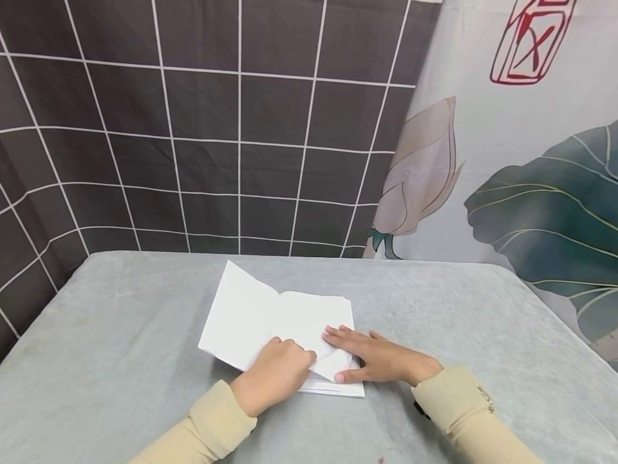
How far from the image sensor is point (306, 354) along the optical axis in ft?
1.386

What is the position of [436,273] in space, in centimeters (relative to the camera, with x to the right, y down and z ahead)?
(29.2, 10.8, 74.0)

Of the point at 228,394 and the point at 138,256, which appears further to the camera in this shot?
the point at 138,256

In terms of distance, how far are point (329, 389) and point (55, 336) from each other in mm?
475

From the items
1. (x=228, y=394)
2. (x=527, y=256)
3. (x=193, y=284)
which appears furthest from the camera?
(x=527, y=256)

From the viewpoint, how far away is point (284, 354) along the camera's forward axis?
41.6 cm

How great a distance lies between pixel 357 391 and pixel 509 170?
58.2 cm

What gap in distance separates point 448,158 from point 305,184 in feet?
0.954

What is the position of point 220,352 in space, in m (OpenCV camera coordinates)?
(-0.125, 0.189, 0.414)

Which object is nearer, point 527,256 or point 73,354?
point 73,354

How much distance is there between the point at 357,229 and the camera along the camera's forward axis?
2.313ft

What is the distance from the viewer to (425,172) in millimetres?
634

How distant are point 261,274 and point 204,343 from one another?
276mm

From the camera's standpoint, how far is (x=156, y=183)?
594 millimetres

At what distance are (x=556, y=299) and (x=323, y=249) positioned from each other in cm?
49.0

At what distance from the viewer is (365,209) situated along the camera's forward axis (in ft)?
2.238

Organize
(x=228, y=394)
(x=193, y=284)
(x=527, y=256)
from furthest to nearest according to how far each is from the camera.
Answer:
(x=527, y=256) → (x=193, y=284) → (x=228, y=394)

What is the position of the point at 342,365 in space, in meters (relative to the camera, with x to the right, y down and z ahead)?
(0.051, 0.237, 0.493)

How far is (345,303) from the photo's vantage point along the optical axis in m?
0.629

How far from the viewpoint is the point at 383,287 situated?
684mm

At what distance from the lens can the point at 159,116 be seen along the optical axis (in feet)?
1.673

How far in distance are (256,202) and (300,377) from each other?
0.388 meters

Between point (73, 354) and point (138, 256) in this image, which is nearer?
point (73, 354)
